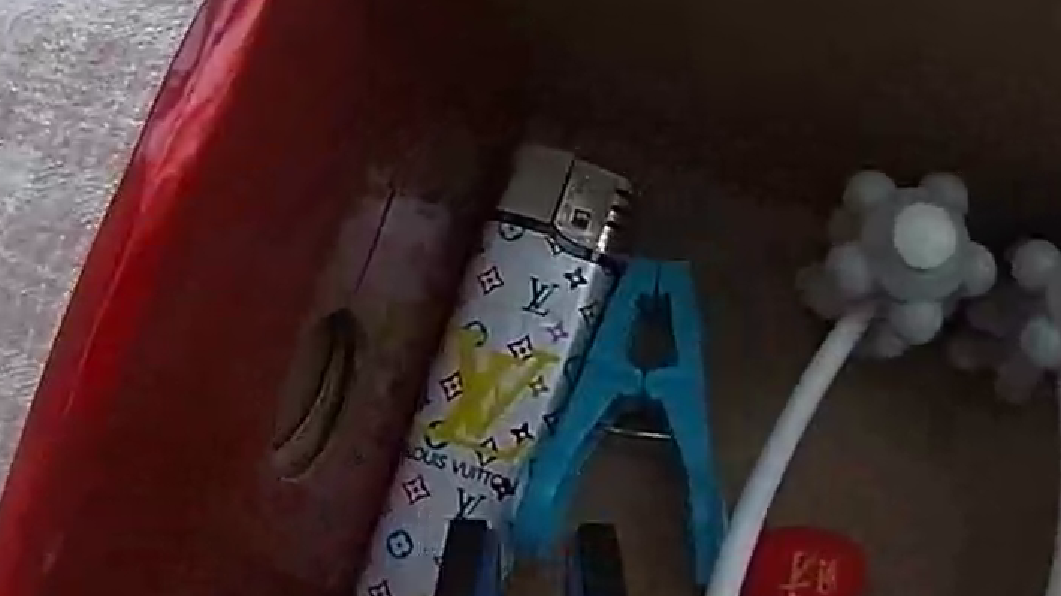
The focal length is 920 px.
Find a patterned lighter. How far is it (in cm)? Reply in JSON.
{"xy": [540, 280], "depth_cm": 14.2}
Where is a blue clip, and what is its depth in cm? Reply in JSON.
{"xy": [647, 320], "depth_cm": 14.1}
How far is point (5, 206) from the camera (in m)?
0.171
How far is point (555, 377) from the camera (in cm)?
13.9
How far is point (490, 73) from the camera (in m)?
0.127
